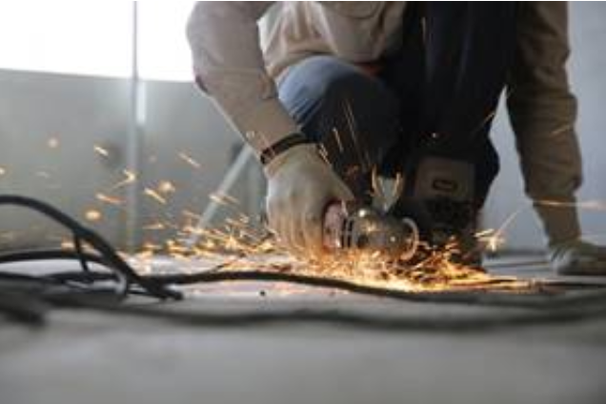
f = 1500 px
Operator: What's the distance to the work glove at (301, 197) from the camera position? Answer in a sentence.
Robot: Along the camera's viewing axis, the work glove at (301, 197) is 214.8 cm out.
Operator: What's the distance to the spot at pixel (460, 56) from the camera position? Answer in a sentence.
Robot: Along the camera's viewing axis, the spot at pixel (460, 56) is 236.7 cm out.
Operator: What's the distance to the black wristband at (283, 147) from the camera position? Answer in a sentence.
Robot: Along the camera's viewing axis, the black wristband at (283, 147) is 219.9 cm out.
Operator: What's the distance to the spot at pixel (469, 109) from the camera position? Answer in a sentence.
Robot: Along the camera's viewing axis, the spot at pixel (469, 109) is 236.5 cm out.
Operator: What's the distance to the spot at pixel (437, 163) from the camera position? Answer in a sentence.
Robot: Along the camera's viewing axis, the spot at pixel (437, 163) is 231.4 cm out.
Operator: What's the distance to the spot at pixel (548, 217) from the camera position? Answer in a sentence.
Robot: Along the camera's viewing axis, the spot at pixel (548, 217) is 270.0 cm out.
